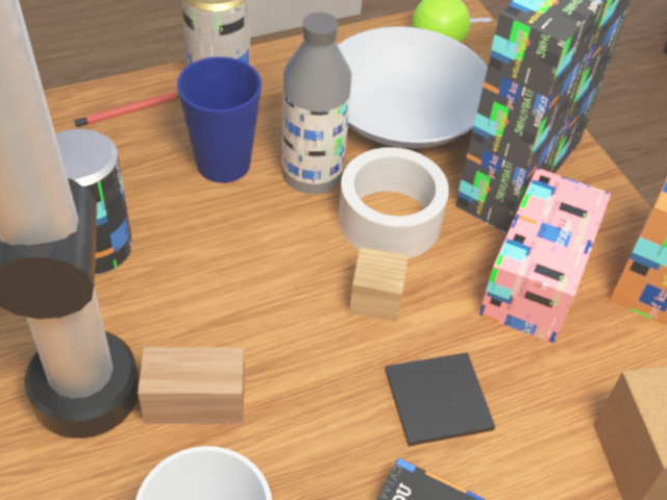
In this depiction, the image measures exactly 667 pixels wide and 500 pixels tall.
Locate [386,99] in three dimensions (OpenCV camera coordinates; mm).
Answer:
(56, -161, 1004)

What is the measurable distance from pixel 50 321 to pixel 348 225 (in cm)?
31.3

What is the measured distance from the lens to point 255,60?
1039mm

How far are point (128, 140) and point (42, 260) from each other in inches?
15.46

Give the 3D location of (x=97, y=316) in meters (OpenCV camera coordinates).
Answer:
(-0.169, 0.047, 0.675)

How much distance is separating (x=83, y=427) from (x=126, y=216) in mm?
194

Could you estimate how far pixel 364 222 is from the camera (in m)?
0.84

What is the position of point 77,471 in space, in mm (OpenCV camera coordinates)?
(-195, 169, 720)

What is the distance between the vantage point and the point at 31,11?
7.857 feet

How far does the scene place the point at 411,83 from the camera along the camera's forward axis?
3.352 ft

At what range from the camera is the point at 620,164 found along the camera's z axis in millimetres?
2162

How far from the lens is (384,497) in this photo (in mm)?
693

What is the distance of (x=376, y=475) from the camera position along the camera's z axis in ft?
2.40

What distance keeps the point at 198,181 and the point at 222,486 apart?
0.34m

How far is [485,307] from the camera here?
0.82 meters

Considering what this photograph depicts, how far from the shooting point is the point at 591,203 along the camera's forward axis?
83.0cm
